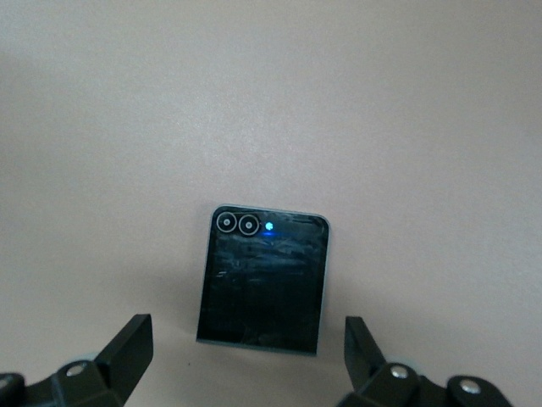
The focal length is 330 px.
I need the width of the phone. In m, please.
Answer: 0.069
If I'm looking through this camera, how far away is the phone (m)?
Answer: 0.191
